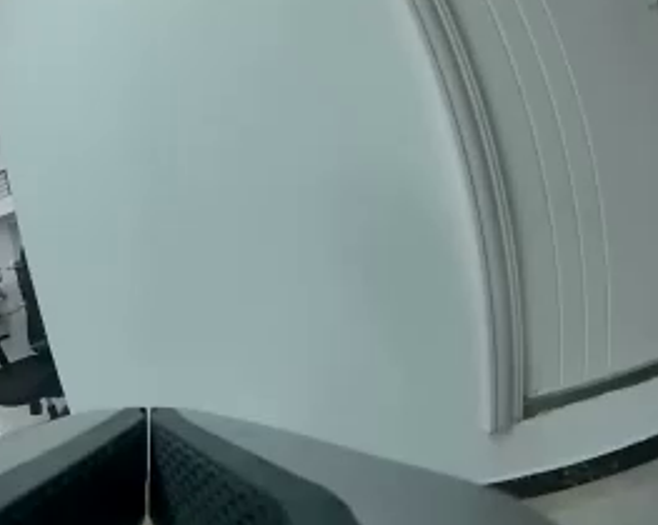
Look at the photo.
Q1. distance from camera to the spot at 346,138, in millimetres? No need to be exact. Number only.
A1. 1043

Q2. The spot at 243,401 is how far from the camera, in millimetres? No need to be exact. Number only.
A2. 1207

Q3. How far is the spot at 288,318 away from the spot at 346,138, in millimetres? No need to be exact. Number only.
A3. 535

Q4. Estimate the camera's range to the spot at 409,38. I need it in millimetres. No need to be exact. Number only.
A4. 992

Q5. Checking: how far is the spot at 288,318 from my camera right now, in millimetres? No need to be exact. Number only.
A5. 1142

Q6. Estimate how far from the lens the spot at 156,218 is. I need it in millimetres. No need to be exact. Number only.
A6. 1088

